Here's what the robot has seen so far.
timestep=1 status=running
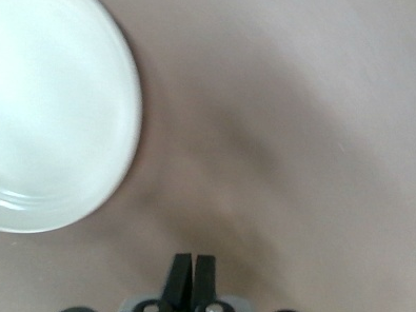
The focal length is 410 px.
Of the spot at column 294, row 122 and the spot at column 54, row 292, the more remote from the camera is the spot at column 54, row 292.
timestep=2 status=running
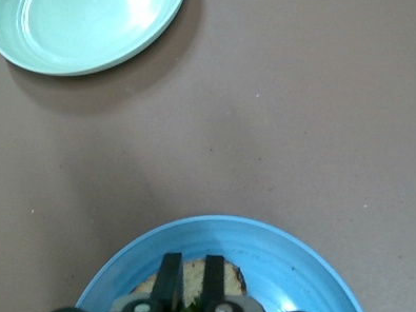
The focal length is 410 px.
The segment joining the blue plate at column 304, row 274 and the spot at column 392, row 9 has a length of 240 millimeters.
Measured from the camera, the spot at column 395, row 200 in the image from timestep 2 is 286 millimeters away.
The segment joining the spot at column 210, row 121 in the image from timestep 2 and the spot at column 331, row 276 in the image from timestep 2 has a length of 149 millimeters.
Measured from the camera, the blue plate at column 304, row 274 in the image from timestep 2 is 262 millimeters away.
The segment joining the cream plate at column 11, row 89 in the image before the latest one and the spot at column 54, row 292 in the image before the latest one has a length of 173 millimeters.
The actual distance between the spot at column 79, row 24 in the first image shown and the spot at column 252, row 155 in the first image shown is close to 155 millimeters.
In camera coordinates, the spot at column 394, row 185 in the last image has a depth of 290 millimeters.
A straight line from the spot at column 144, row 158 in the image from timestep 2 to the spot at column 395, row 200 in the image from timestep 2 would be 191 millimeters long.
